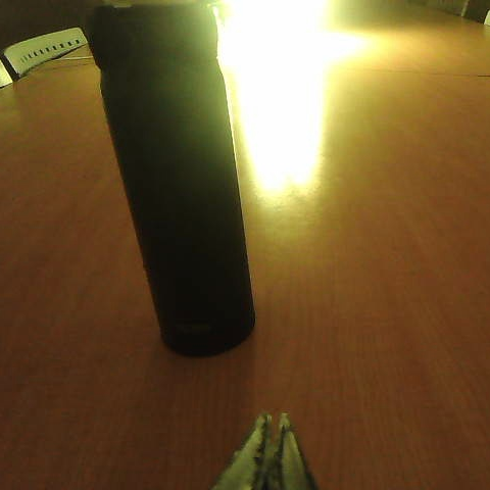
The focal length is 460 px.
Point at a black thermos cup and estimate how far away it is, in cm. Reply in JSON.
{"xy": [155, 51], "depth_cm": 21.7}
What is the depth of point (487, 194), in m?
0.53
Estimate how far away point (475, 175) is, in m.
0.58
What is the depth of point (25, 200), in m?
0.54
